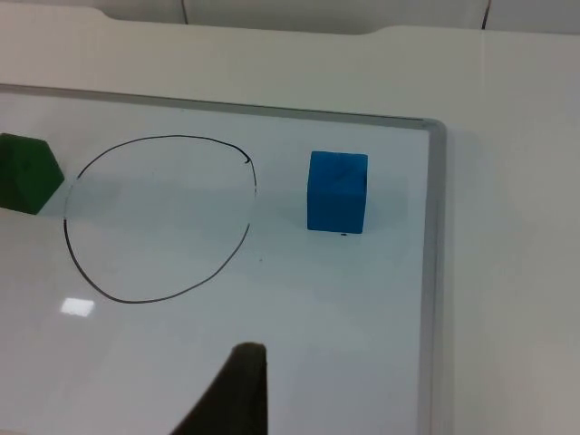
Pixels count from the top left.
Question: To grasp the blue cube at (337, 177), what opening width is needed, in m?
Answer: 0.047 m

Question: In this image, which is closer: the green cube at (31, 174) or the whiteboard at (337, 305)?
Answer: the whiteboard

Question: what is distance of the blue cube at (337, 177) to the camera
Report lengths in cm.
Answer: 45.3 cm

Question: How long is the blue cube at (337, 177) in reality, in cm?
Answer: 6.7 cm

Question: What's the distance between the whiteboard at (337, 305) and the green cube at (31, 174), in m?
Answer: 0.299 m

